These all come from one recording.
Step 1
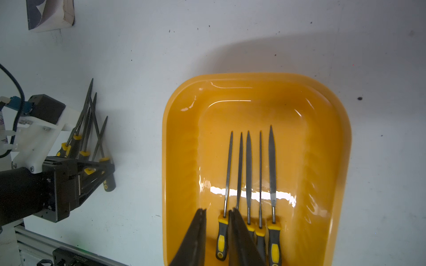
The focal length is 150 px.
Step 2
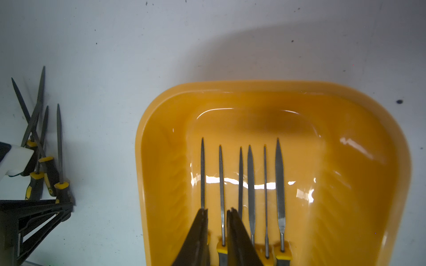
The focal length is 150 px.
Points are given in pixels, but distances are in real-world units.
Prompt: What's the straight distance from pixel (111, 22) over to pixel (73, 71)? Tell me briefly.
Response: Just about 3.3 inches.

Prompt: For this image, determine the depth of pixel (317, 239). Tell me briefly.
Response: Roughly 6.0 inches.

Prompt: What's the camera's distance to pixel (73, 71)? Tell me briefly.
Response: 7.7 inches from the camera.

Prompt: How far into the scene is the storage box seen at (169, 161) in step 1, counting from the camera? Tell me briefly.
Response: Somewhere near 6.7 inches.

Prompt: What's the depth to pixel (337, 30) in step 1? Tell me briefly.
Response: Approximately 6.2 inches.

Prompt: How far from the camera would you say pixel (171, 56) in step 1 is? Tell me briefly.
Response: Depth: 8.6 inches.

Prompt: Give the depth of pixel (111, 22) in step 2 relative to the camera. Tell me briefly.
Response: About 6.7 inches from the camera.

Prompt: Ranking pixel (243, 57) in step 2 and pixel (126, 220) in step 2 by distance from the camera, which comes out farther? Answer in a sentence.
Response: Pixel (126, 220) in step 2 is the farther one.

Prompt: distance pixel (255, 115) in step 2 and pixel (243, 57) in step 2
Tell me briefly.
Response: Looks like 2.1 inches.

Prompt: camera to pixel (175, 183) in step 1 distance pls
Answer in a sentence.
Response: Pixel (175, 183) in step 1 sits about 7.2 inches away.

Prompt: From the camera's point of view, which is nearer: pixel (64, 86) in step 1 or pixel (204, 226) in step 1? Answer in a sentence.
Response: I'd say pixel (204, 226) in step 1.

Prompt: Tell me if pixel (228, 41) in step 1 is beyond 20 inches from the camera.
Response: No.

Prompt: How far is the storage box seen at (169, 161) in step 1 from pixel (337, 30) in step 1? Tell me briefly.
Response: ~8.8 inches

